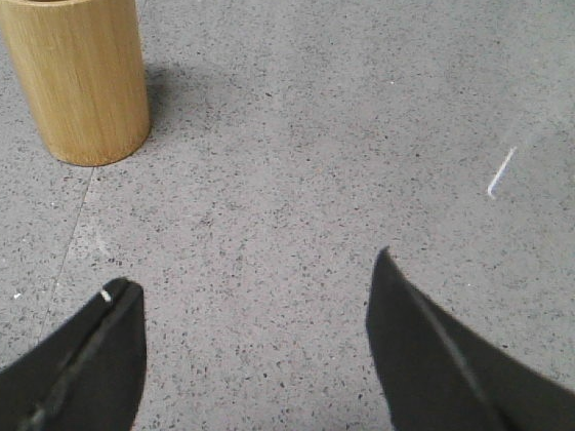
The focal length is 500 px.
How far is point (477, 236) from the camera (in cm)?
33.7
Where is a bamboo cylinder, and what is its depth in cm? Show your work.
Pixel: (70, 36)
Edge pixels: (11, 58), (139, 41)
Size in the image = sqrt((139 - 11)^2 + (58 - 41)^2) = 129 px
True size ≈ 7.5 cm
Depth = focal length * true size / size in the image = 500 * 7.5 / 129 = 29.1 cm
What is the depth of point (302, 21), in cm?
48.6
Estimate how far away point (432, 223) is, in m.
0.343
